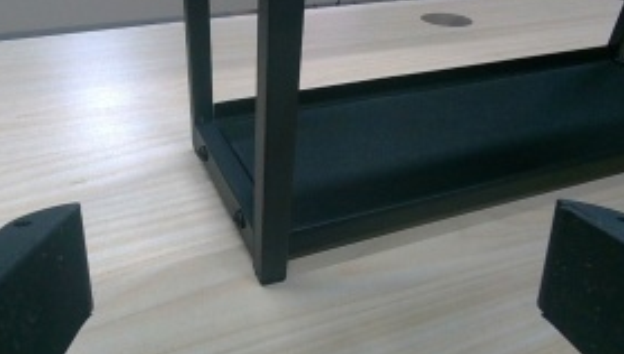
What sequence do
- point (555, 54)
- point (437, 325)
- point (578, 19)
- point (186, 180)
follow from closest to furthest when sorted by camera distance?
point (437, 325) < point (186, 180) < point (555, 54) < point (578, 19)

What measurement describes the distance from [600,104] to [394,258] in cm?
14.3

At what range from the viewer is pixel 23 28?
1.189m

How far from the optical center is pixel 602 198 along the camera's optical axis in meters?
0.175

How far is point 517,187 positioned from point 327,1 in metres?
1.425

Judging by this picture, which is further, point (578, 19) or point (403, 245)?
point (578, 19)

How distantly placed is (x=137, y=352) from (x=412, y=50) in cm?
25.6

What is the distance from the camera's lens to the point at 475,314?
0.420ft

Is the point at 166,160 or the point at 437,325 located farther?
the point at 166,160

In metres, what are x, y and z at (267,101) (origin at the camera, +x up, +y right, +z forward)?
(0.017, -0.010, 0.107)

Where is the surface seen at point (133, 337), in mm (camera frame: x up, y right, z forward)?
(-39, -44, 116)

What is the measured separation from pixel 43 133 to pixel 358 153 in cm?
13.7

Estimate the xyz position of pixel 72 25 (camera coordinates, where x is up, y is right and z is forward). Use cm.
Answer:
(39.7, -63.0, 123.3)

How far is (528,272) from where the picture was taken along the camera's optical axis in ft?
0.467

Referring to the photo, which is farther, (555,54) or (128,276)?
(555,54)

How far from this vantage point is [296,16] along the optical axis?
0.333 ft

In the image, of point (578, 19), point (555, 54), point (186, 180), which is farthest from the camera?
point (578, 19)

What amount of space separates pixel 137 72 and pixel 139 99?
4.0cm

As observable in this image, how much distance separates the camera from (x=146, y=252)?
0.467 ft

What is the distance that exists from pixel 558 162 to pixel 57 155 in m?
0.188

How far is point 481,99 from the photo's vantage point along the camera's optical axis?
22.5 cm

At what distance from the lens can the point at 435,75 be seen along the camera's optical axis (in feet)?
0.760

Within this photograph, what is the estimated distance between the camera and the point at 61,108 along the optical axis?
0.736 ft
